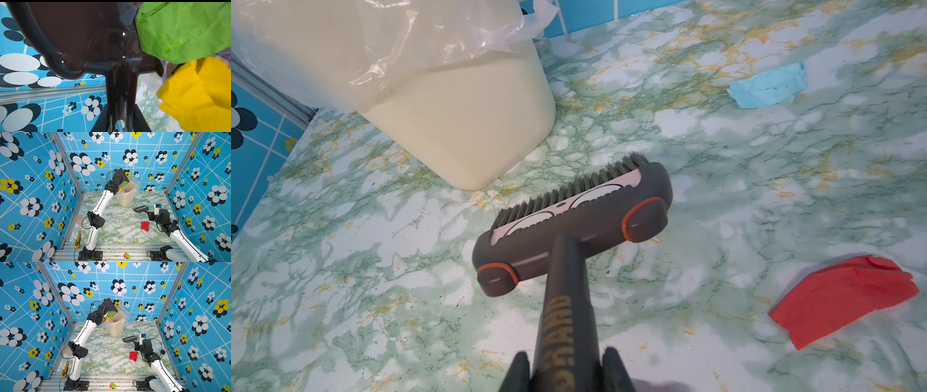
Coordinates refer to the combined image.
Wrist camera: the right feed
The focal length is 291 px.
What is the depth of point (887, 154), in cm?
25.4
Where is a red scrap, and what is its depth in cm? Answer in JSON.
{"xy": [842, 299], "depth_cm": 21.0}
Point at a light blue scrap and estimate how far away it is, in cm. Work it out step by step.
Location: (765, 88)
Edges: (732, 96), (806, 78)
Size in the image = √((806 − 732)² + (96 − 78)²) = 76 px
Physical size ≈ 7.4 cm
Distance from the camera = focal length × physical size ÷ size in the image = 291 × 7.4 ÷ 76 = 28.3 cm
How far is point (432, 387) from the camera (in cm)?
29.1
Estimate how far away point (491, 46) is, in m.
0.25
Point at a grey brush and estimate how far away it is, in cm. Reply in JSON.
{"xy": [570, 221], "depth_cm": 15.6}
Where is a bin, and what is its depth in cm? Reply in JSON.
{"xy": [457, 103], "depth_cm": 28.8}
